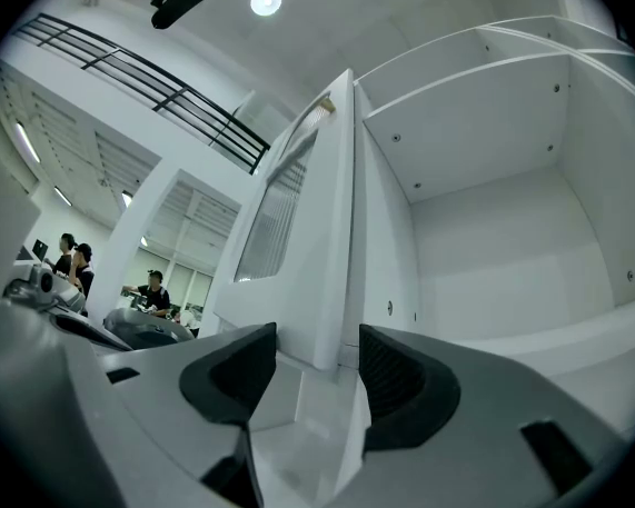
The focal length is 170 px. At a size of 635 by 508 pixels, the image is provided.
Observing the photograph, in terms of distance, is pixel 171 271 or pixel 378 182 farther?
pixel 171 271

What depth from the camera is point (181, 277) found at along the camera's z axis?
16.581 feet

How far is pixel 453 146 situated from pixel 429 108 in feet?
0.281

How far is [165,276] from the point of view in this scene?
464.3cm

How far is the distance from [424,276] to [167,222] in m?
3.882

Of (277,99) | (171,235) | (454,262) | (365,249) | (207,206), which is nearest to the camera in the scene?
(365,249)

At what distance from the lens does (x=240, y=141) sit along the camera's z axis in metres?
2.014

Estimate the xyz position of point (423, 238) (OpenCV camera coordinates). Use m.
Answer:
(0.224, -0.031, 0.321)

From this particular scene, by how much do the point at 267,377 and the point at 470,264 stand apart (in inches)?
13.63

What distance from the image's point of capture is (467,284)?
9.22 inches

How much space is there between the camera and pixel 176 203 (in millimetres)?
2013

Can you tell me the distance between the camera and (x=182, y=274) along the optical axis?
5082mm

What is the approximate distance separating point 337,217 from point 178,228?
12.396ft

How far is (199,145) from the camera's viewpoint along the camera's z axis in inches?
53.48

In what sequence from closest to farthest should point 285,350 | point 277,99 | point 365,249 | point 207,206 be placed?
point 285,350, point 365,249, point 207,206, point 277,99

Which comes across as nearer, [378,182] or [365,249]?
[365,249]

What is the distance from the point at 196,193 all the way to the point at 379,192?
94.39 inches

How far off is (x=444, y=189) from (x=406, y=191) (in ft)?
0.286

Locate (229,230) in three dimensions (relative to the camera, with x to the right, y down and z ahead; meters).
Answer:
(-1.483, -0.385, 2.633)

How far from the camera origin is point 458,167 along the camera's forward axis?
24.4 cm

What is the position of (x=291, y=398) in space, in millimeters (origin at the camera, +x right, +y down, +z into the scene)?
(-60, 341, 327)

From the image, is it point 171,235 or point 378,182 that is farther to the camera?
point 171,235

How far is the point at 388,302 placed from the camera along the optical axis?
15.2cm
